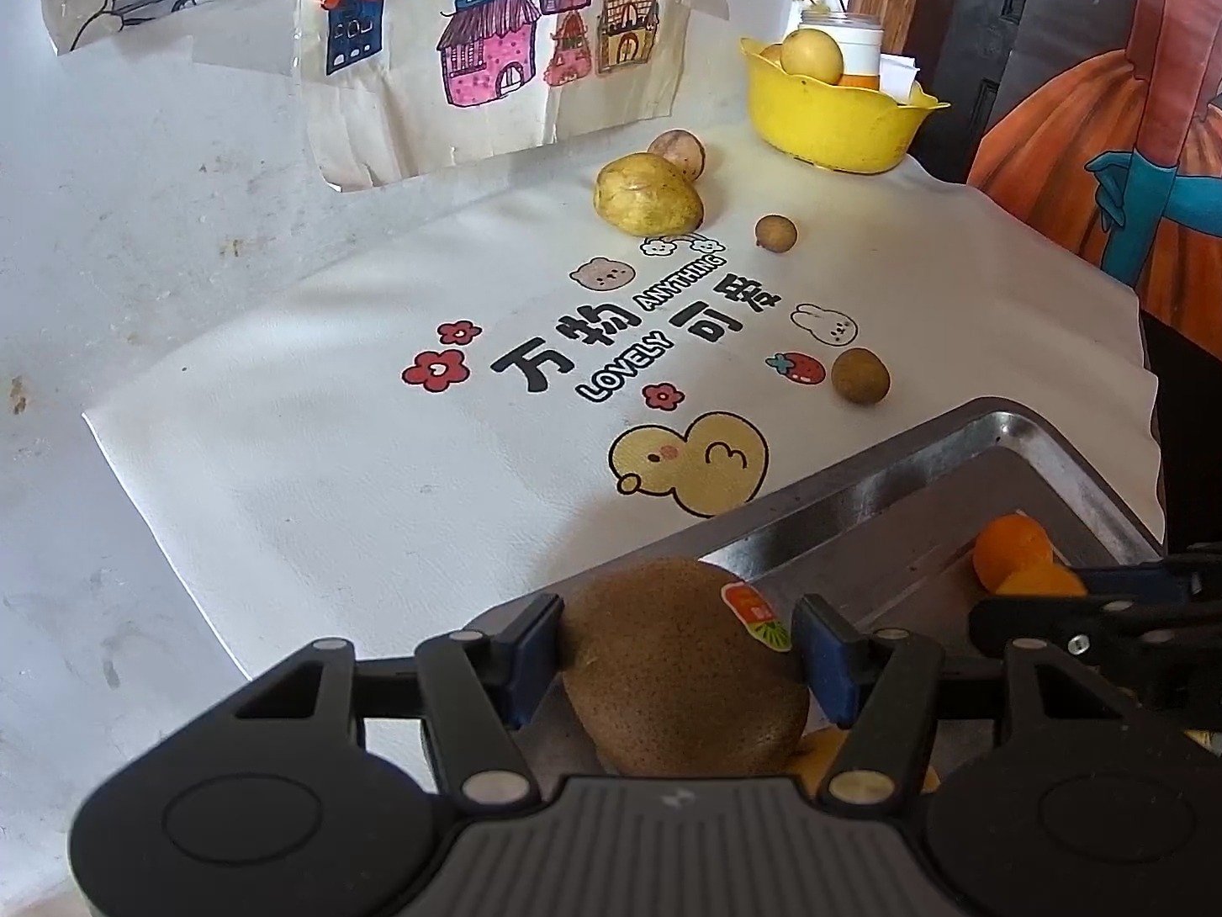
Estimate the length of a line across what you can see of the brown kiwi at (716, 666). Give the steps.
Physical span: about 5.1 cm
Endpoints: (562, 669), (800, 665)
Apparent span = sqrt((800 - 562)^2 + (669 - 665)^2) = 238 px
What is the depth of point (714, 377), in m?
0.30
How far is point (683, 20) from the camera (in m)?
0.47
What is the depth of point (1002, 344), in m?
0.38
